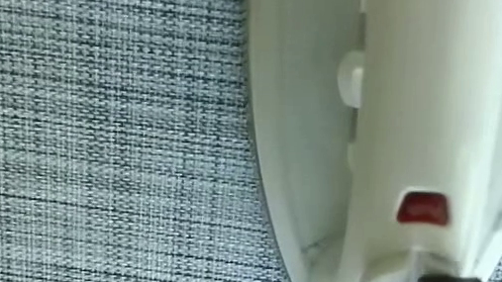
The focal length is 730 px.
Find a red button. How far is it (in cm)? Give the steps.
Position in the image: (422, 211)
Edges: (400, 206), (448, 210)
Size in the image = √((448 - 400)² + (210 - 206)²) = 48 px
Real size ≈ 1.2 cm
Depth = focal length × real size / size in the image = 730 × 1.2 / 48 = 18.2 cm
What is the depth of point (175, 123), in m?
0.29
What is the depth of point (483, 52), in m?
0.17
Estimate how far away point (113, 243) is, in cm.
30.5
